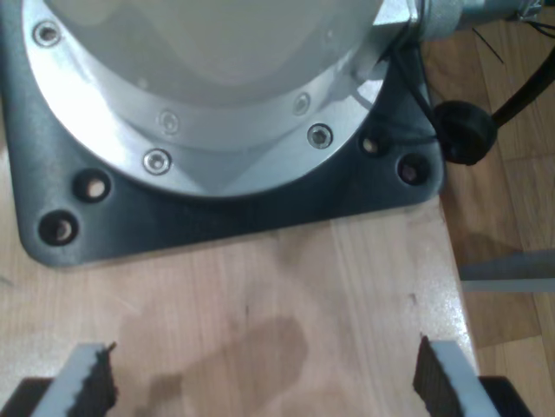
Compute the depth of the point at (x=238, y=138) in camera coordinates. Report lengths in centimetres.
12.4 centimetres
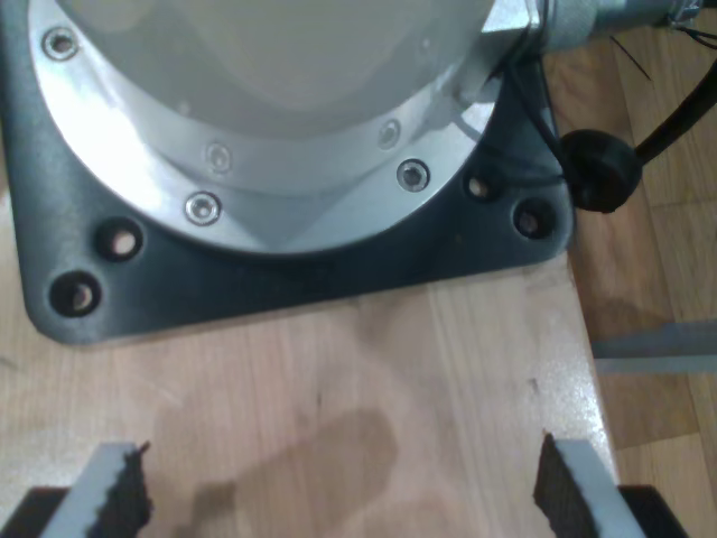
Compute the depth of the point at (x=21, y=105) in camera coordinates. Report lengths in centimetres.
17.7 centimetres
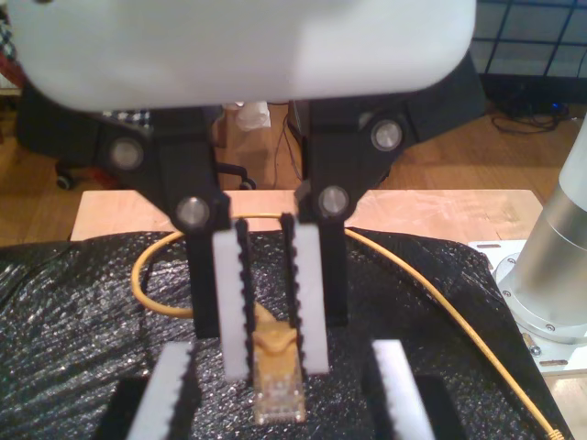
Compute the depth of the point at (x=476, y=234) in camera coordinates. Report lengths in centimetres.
69.5 centimetres
